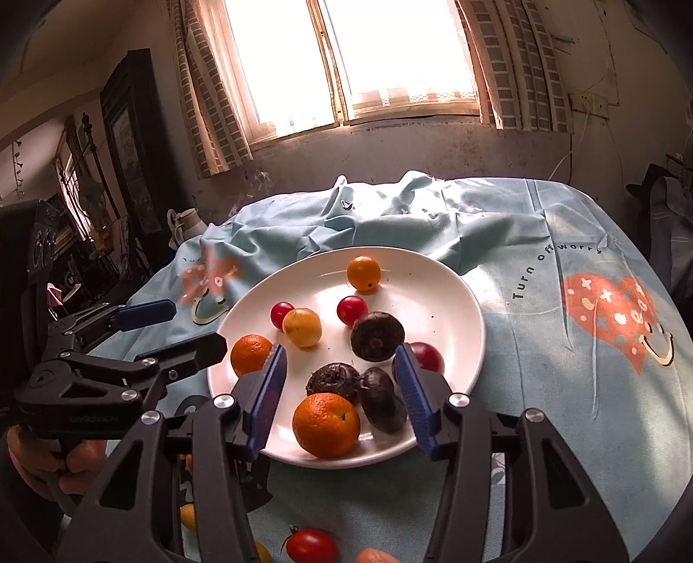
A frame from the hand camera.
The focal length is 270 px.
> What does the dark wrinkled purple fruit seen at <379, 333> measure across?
About 4.3 cm
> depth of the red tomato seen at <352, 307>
About 25.0 cm
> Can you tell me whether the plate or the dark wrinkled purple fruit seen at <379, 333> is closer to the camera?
The dark wrinkled purple fruit
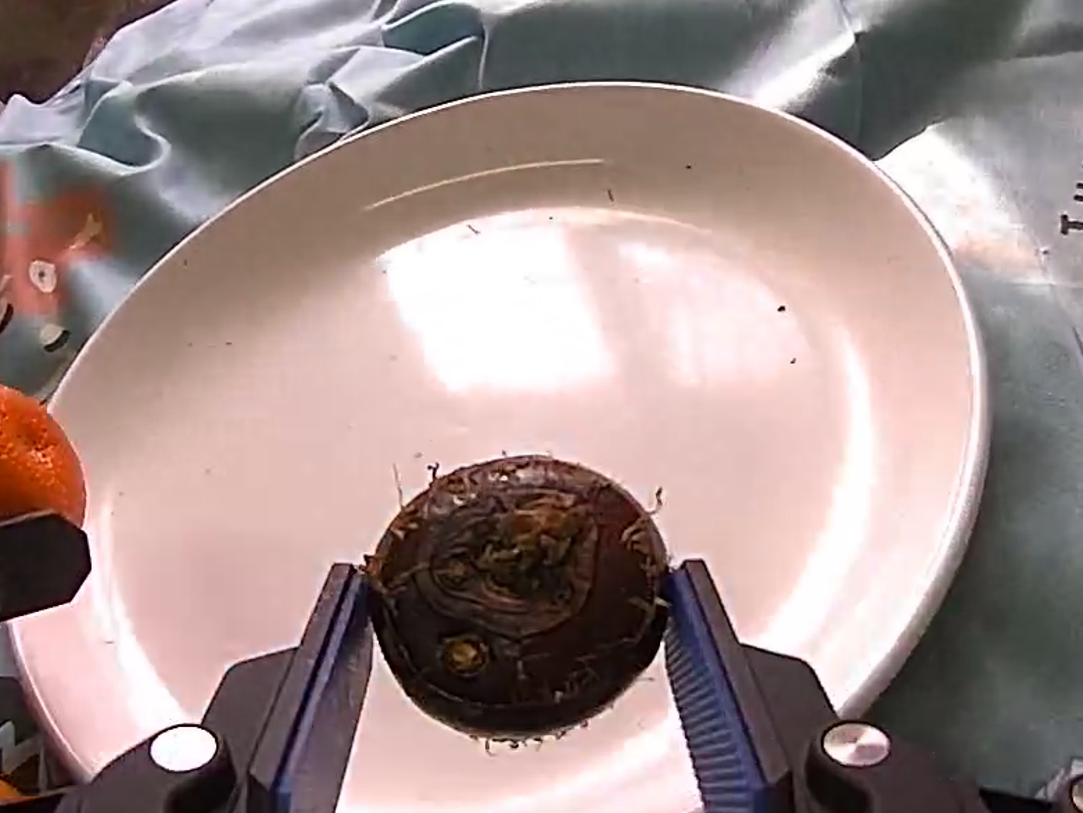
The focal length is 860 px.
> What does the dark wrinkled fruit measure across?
About 3.9 cm
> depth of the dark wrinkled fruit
About 10.9 cm
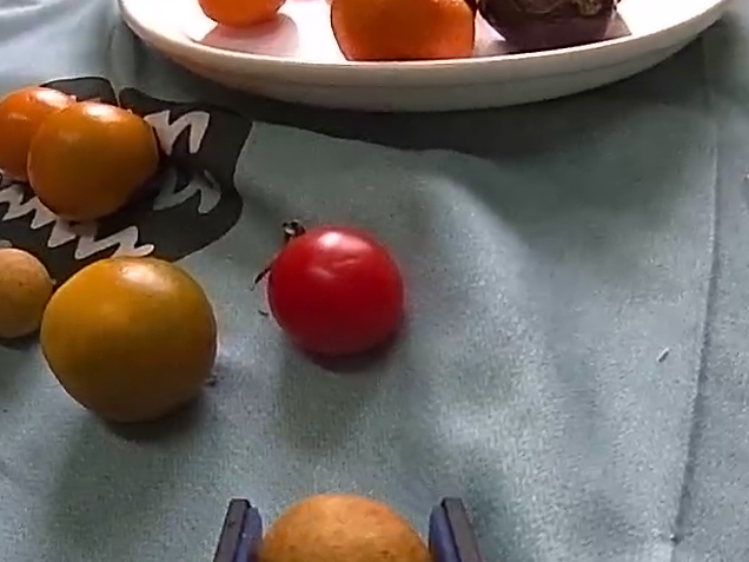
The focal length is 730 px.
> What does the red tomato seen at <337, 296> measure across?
About 3.0 cm
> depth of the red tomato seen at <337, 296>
About 15.7 cm
